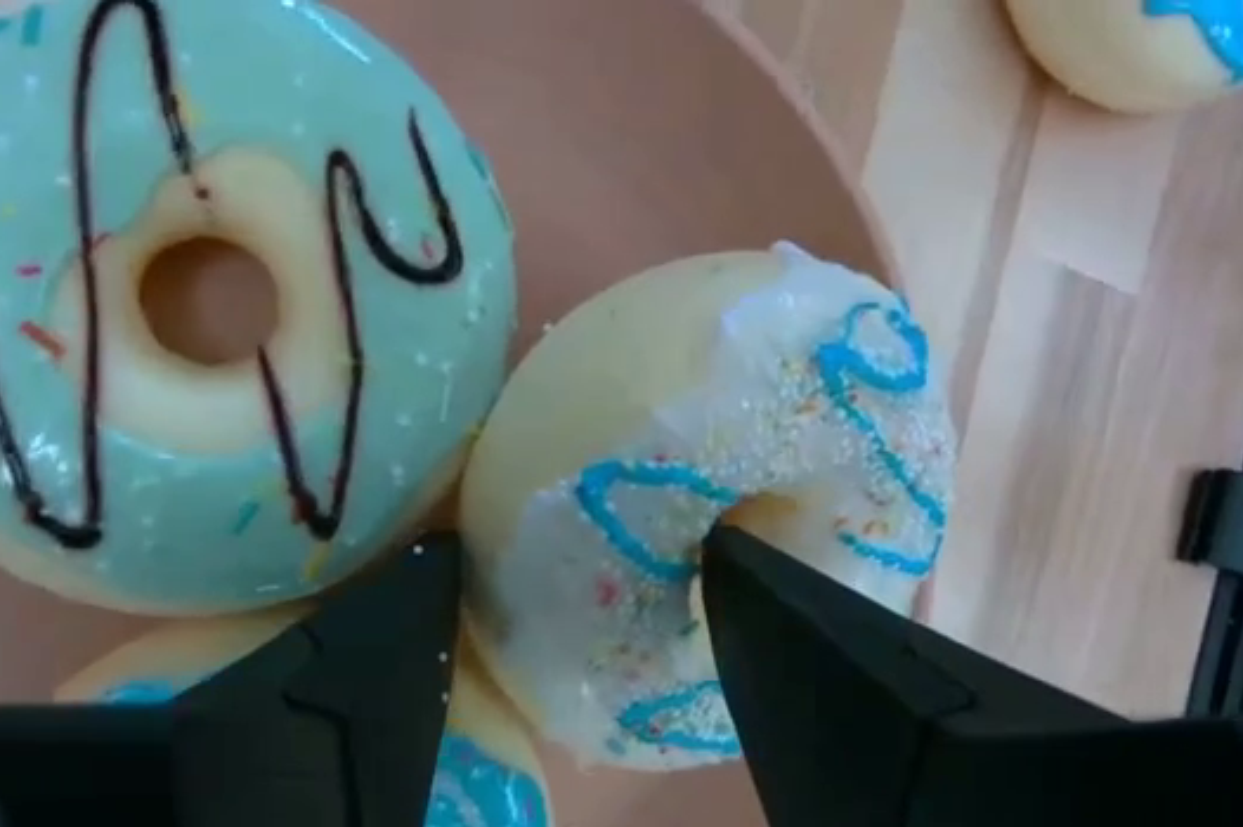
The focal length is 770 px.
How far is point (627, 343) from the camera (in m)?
0.095
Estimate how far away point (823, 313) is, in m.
0.093
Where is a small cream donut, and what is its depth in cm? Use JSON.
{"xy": [726, 388], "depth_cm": 8.9}
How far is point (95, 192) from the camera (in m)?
0.082
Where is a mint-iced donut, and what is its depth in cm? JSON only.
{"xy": [90, 131], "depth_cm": 8.0}
